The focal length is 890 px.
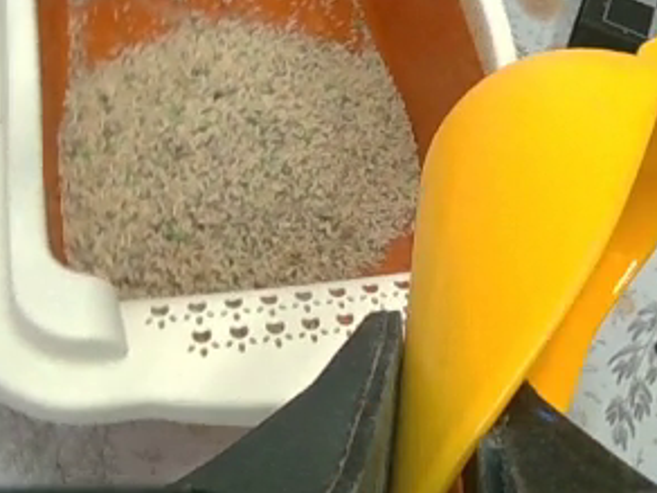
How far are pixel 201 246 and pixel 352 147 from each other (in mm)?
119

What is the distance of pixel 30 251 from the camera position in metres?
0.377

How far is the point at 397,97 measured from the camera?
1.965 ft

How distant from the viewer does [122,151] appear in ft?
1.773

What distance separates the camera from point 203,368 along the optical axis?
382 mm

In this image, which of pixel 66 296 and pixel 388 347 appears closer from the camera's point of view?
pixel 388 347

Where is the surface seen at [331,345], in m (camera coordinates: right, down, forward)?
(0.002, 0.044, 0.394)

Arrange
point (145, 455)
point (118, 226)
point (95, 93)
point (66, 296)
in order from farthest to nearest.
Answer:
1. point (95, 93)
2. point (118, 226)
3. point (145, 455)
4. point (66, 296)

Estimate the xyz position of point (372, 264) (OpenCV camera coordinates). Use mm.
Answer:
(28, 11, 537)

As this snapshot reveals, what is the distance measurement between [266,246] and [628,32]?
0.321 meters

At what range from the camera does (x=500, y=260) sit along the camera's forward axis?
0.119 m

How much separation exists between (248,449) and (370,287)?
1.085 feet

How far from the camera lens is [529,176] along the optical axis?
5.05 inches

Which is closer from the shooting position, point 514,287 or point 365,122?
point 514,287

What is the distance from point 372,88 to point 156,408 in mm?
302

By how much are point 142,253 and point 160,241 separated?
0.012m

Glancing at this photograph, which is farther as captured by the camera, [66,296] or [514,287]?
[66,296]

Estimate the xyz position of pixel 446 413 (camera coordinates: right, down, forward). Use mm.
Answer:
(15, 20, 107)

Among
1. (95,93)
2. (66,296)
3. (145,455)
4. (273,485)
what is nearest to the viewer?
(273,485)

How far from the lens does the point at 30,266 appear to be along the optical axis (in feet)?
1.227

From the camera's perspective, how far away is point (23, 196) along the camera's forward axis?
0.382m

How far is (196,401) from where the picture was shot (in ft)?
1.232

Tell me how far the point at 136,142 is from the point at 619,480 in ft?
1.617
